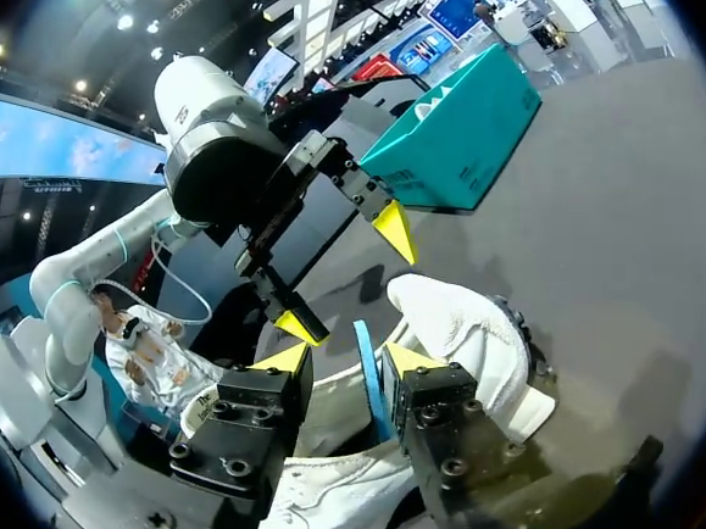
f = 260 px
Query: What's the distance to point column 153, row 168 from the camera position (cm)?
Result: 417.4 centimeters
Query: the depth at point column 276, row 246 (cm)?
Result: 248.4 centimeters
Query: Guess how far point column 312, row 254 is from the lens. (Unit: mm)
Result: 2567 millimeters
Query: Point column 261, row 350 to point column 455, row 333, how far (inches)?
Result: 29.5 inches
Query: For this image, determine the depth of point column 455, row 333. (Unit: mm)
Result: 110 millimeters
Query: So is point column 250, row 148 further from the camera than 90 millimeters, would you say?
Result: yes
